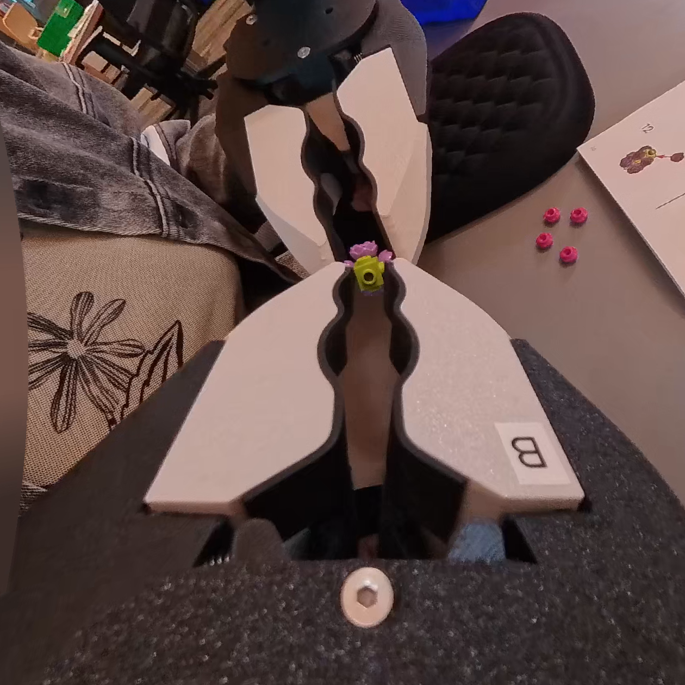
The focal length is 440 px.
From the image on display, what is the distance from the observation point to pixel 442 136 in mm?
236

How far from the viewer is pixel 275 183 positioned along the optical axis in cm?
16.5

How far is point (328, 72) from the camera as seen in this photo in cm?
17.7

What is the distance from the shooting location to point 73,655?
0.169 feet

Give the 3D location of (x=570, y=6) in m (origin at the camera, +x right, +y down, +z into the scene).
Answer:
(0.132, -0.195, 0.224)

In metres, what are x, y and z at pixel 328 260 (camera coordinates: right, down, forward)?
(-0.005, -0.030, 0.152)

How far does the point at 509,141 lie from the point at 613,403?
0.13 metres

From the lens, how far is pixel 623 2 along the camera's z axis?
20.1 cm

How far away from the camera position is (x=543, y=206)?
204 millimetres

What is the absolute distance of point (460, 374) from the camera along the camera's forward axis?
0.282 feet

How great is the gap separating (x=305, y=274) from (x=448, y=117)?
5.70 inches

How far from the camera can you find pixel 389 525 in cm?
19.5

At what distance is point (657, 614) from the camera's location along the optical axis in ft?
0.18

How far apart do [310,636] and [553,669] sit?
0.03m

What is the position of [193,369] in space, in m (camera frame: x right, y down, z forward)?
(-0.029, 0.004, 0.090)

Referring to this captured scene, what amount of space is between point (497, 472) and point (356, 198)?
0.561 ft

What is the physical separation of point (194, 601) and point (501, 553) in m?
0.04
